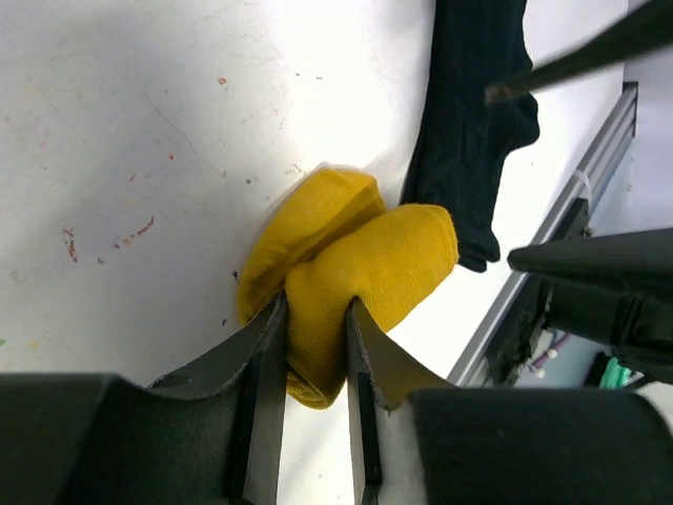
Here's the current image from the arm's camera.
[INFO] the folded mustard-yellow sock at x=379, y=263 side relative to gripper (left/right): Right
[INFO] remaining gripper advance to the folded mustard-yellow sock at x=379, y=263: 0.9 centimeters
